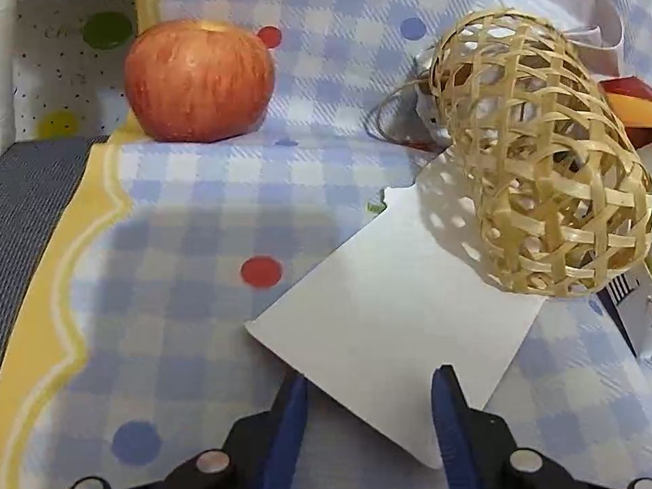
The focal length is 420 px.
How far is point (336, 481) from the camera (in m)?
0.107
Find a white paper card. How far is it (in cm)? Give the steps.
Position in the image: (397, 313)
Opposite edges: (344, 244), (507, 368)
Size in the image = sqrt((507 - 344)**2 + (368 - 244)**2) = 205 px
True size ~ 7.4 cm
Depth = focal length * true size / size in the image = 420 * 7.4 / 205 = 15.2 cm
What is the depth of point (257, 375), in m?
0.125
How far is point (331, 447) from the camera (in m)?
0.114
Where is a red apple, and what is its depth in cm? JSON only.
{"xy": [199, 81], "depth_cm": 16.8}
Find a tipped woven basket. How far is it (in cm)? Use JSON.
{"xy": [547, 169], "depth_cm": 12.2}
